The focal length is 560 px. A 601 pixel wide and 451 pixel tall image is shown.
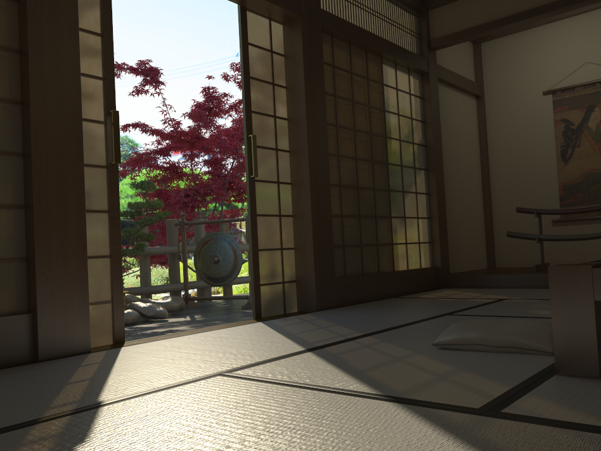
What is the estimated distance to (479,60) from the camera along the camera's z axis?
6870 millimetres

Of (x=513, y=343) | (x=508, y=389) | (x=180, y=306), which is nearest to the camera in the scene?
(x=508, y=389)

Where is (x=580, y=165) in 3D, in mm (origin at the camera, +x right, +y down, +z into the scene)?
(3077, -655, 6179)

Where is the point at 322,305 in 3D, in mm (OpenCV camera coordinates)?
(164, 598, 4205)

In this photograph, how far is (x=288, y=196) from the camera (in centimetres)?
431

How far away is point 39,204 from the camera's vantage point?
265 centimetres

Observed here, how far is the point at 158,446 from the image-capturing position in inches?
51.7

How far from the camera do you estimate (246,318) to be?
492 cm

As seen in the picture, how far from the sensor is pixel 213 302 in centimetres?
683

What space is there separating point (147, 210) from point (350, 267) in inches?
84.5

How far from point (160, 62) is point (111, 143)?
7892 mm

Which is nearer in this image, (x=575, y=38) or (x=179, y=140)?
(x=575, y=38)

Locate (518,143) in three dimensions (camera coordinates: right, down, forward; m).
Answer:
(2.58, -0.97, 6.63)

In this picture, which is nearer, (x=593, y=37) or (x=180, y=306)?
(x=180, y=306)

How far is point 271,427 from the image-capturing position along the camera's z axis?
142 cm

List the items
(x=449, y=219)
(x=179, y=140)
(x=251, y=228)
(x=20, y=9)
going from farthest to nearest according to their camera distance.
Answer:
(x=179, y=140) > (x=449, y=219) > (x=251, y=228) > (x=20, y=9)

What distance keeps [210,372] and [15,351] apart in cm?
105

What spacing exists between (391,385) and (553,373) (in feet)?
1.78

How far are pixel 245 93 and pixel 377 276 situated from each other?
195 centimetres

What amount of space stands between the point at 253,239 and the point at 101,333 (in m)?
1.28

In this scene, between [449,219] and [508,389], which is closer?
[508,389]

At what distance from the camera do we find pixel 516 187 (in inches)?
262

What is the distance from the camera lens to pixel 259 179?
4.08m
